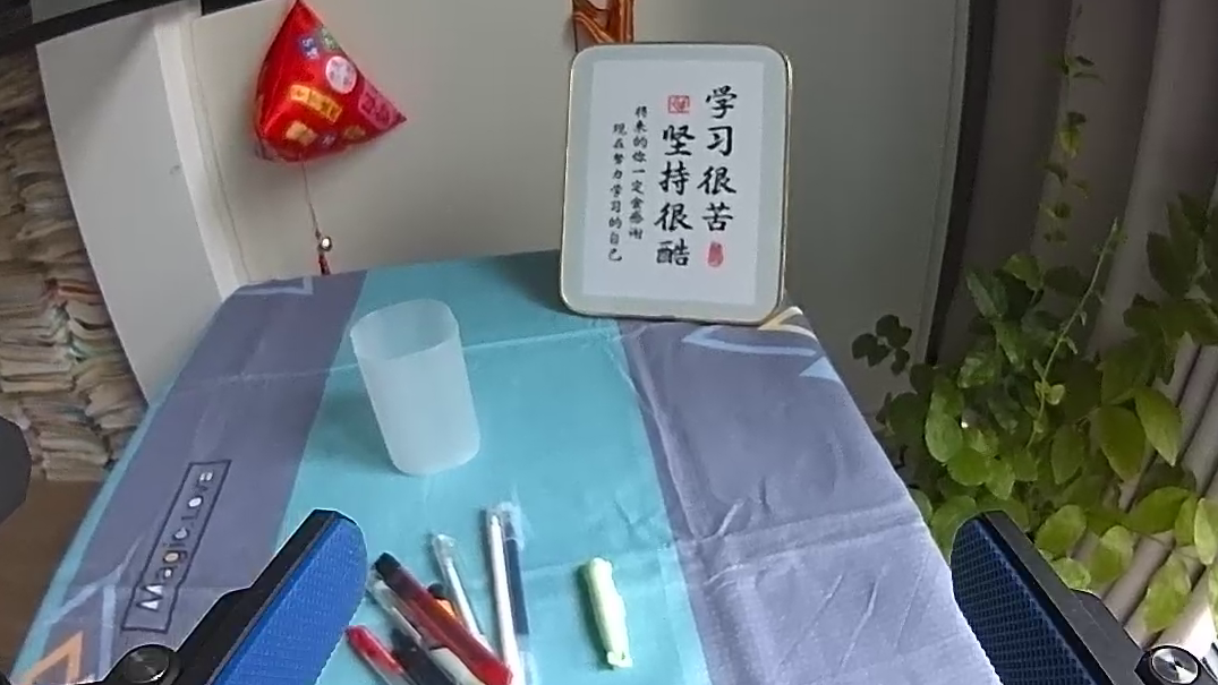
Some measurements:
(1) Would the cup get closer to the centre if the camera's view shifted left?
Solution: yes
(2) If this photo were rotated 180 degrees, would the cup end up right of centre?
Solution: yes
